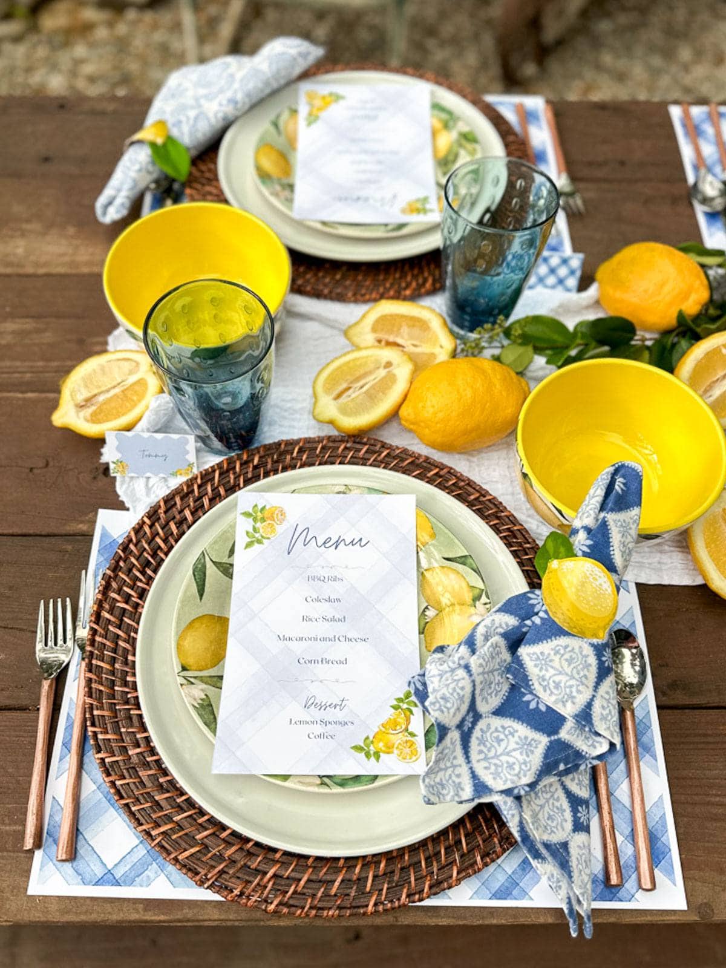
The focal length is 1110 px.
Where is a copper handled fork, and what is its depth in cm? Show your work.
Location: (75, 738)
Edges: (67, 860), (85, 571)
Apparent size = √((85 − 67)² + (860 − 571)²) = 290 px
Actual size ≈ 19.6 cm
Depth = focal length × actual size / apparent size = 1110 × 19.6 / 290 = 75.0 cm
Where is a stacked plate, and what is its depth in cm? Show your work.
Location: (199, 690)
Edges: (240, 832), (368, 469)
Apparent size = √((368 − 240)² + (832 − 469)²) = 385 px
Actual size ≈ 25.9 cm
Depth = focal length × actual size / apparent size = 1110 × 25.9 / 385 = 74.7 cm
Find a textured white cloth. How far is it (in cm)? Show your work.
Location: (297, 419)
Edges: (109, 346), (685, 540)
Apparent size = √((685 − 109)² + (540 − 346)²) = 608 px
Actual size ≈ 49.5 cm
Depth = focal length × actual size / apparent size = 1110 × 49.5 / 608 = 90.4 cm
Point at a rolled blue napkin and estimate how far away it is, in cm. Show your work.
Location: (535, 709)
Edges: (573, 934), (612, 466)
Apparent size = √((612 − 573)² + (934 − 466)²) = 470 px
Actual size ≈ 30.1 cm
Depth = focal length × actual size / apparent size = 1110 × 30.1 / 470 = 71.1 cm
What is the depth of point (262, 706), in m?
0.752
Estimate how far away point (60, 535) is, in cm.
86.3
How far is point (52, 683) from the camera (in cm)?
79.5
